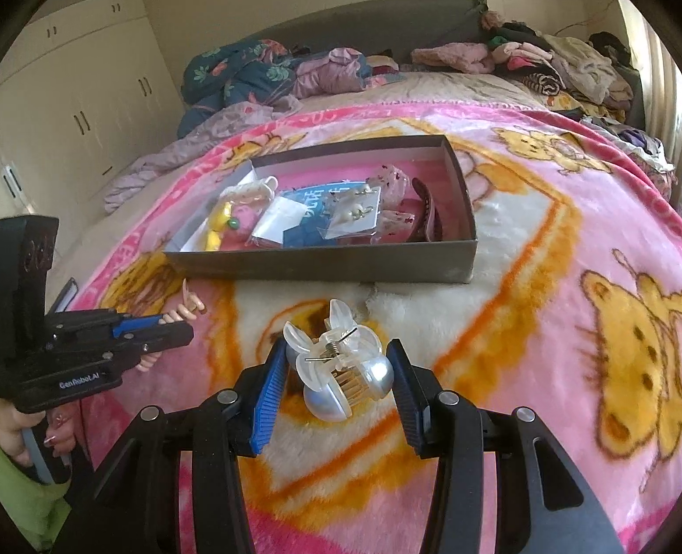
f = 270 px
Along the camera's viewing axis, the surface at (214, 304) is 0.231 metres out.
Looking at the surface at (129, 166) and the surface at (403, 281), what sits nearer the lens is the surface at (403, 281).
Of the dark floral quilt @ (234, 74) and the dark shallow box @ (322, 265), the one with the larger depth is the dark floral quilt.
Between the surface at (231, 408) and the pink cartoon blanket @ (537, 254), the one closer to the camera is the surface at (231, 408).
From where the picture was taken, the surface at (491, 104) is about 0.514 metres away.
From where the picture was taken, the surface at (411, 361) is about 0.156 metres away.
